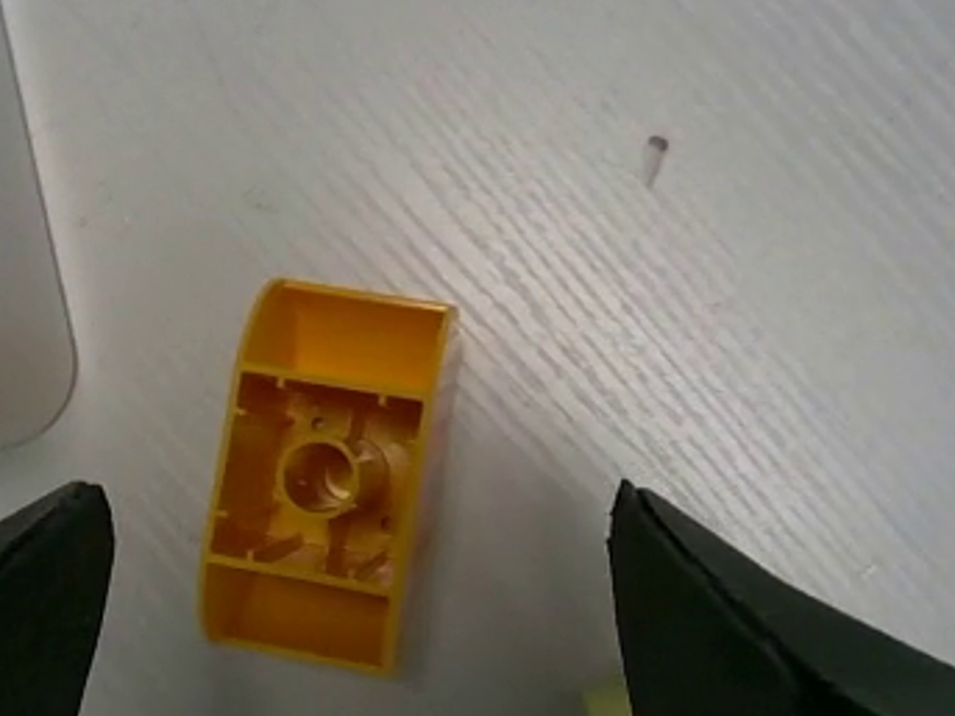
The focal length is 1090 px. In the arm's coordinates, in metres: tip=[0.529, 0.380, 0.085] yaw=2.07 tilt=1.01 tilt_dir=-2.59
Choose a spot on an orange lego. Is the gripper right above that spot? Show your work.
Orange lego: pixel (313, 525)
Going straight down, the gripper lands at: (375, 512)
Error right in the image ≈ -0.009 m
Error up in the image ≈ -0.002 m
Image right, in the arm's axes = (cos(yaw), sin(yaw)) = (cos(2.07), sin(2.07)) = (-0.479, 0.878)
Image up, in the arm's axes = (-sin(yaw), cos(yaw)) = (-0.878, -0.479)
Move = error right * image right + error up * image up = -0.009 * (-0.479, 0.878) + (-0.002) * (-0.878, -0.479) = (0.006, -0.007) m
New position = tip + move = (0.529, 0.380) + (0.006, -0.007) = (0.535, 0.373) m
Distance to move = sqrt(0.006^2 + (-0.007)^2) = 0.009 m
Lined up (within 0.02 m)? 0.009 < 0.02, so yes
